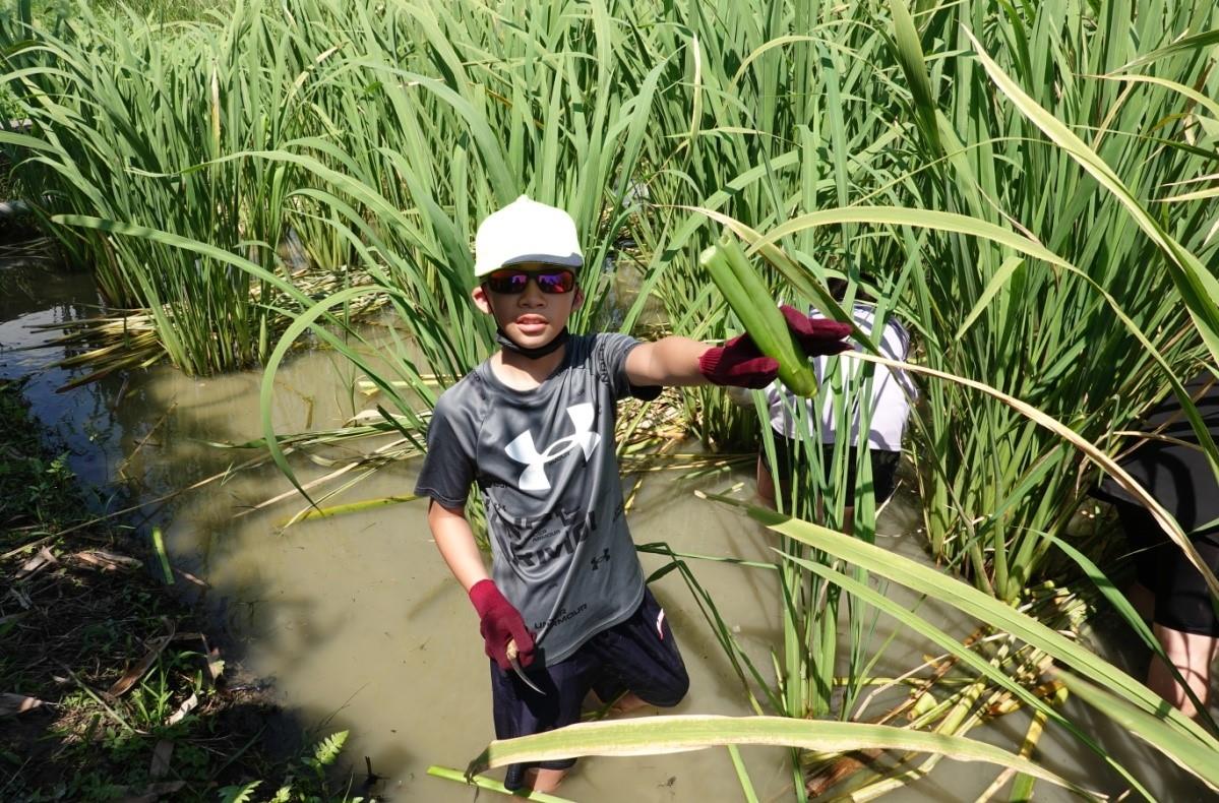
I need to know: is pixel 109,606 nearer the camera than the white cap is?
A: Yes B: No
B
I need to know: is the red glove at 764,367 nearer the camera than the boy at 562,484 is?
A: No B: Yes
B
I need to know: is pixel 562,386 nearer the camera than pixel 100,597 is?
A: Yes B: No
A
